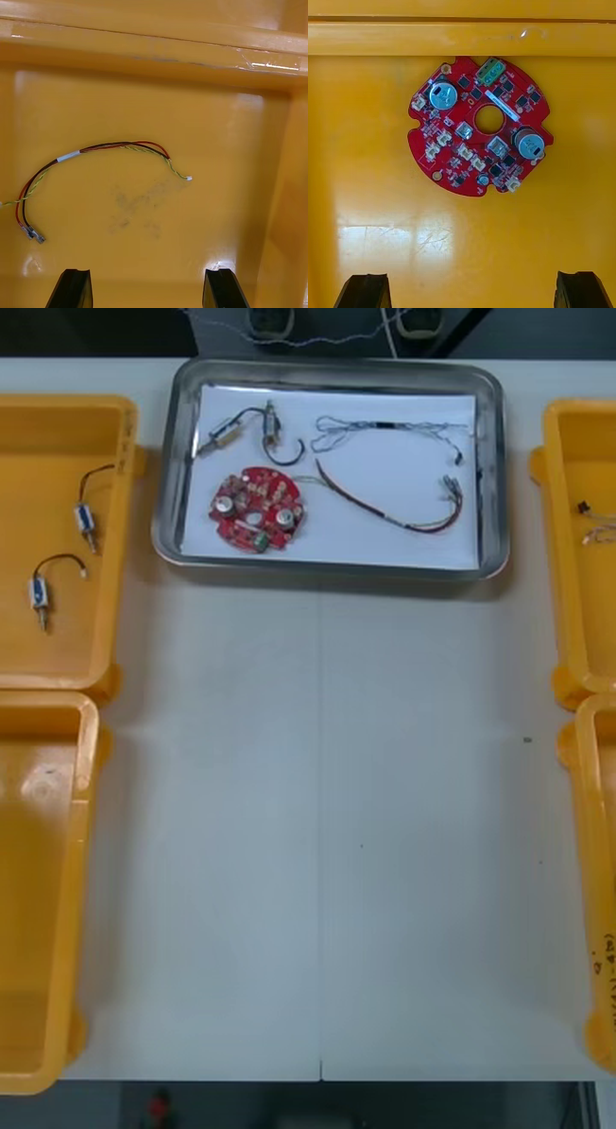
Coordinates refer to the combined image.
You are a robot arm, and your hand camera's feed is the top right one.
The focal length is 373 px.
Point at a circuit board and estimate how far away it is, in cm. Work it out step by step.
Pixel: (480, 125)
Edge pixels: (430, 179), (527, 75)
Apparent span = √((527 − 430)² + (179 − 75)²) = 142 px
Actual span ≈ 9.2 cm
Distance = focal length × actual span / apparent span = 373 × 9.2 / 142 = 24.2 cm
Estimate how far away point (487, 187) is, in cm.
24.8
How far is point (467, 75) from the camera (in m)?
0.233
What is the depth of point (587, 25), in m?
0.165
